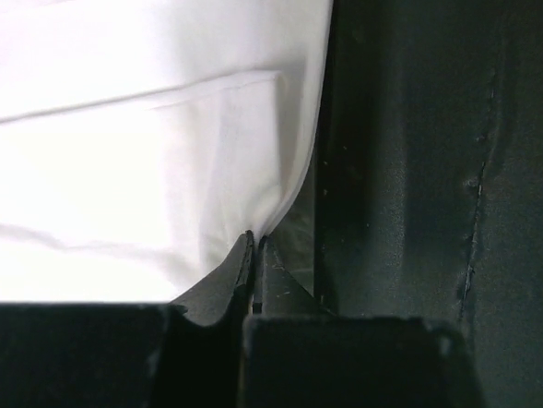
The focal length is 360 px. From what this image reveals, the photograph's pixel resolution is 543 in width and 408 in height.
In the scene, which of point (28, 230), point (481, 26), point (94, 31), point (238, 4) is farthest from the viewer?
point (28, 230)

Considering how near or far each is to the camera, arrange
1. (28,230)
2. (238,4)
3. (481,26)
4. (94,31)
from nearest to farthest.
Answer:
(481,26)
(238,4)
(94,31)
(28,230)

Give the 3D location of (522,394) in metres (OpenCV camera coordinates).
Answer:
(0.109, 0.082, 0.155)

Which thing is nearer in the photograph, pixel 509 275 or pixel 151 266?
pixel 509 275

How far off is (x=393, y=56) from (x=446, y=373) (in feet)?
0.428

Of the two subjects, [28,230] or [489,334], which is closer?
[489,334]

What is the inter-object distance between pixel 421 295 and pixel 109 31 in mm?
185

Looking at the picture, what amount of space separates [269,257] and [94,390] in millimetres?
89

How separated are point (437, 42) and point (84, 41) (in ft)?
0.514

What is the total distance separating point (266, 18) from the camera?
0.145 m

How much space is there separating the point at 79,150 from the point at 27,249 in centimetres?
7.5

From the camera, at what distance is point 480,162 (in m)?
0.136

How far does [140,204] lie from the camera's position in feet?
0.600

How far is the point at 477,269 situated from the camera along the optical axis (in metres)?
0.147

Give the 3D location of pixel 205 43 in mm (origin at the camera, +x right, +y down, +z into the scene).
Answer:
(-29, -69, 156)

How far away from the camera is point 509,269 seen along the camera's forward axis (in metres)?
0.143

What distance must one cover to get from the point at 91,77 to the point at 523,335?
22.7cm

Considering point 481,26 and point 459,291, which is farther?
point 459,291

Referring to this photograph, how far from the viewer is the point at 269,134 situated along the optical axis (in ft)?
0.503

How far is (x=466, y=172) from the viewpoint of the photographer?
13.9 cm

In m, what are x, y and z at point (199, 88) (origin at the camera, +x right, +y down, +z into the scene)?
(-0.032, -0.051, 0.160)

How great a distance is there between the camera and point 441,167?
141mm

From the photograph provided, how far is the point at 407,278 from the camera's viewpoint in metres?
0.156
